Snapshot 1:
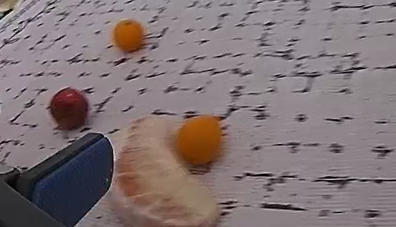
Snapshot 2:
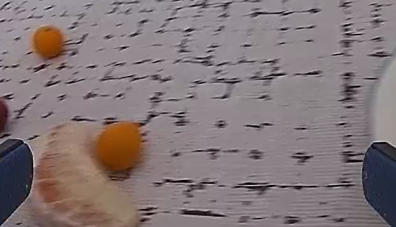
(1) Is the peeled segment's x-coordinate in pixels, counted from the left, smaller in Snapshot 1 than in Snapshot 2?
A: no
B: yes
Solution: A
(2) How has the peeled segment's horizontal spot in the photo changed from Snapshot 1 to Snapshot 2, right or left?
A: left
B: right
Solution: A
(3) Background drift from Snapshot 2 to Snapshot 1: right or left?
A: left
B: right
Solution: B
